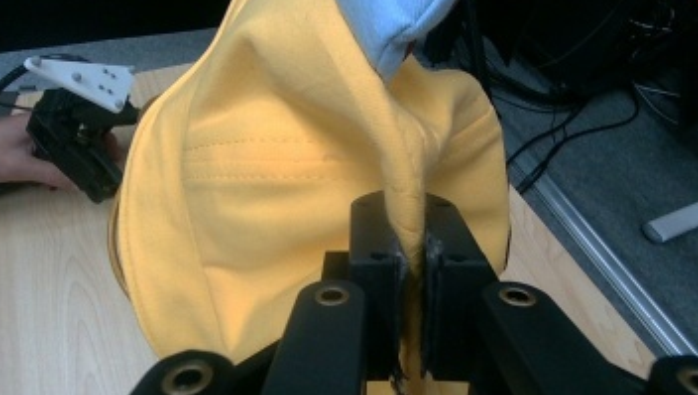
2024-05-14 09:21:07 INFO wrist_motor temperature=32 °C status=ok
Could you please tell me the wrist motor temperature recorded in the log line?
32 °C
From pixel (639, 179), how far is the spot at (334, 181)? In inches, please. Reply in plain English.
Just about 63.7 in.
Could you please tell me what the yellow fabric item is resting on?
It is resting on a light wooden surface.
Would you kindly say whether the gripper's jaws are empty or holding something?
The jaws are closed on a fold of yellow fabric.
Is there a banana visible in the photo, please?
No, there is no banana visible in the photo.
